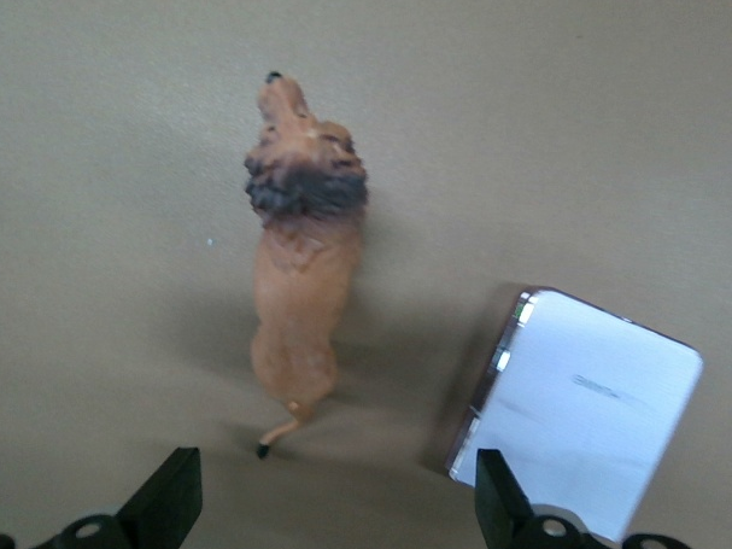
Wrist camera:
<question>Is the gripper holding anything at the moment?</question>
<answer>Nothing appears to be held</answer>
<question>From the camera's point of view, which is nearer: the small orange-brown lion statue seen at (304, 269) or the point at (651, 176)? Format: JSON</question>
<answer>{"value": "small orange-brown lion statue seen at (304, 269)"}</answer>
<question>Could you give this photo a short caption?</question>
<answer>Toy lion and a shiny box-like object, seen from above</answer>
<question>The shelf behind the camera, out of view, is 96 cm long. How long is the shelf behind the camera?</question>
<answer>96 cm</answer>
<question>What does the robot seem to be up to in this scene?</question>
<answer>Possibly getting ready to pick something up</answer>
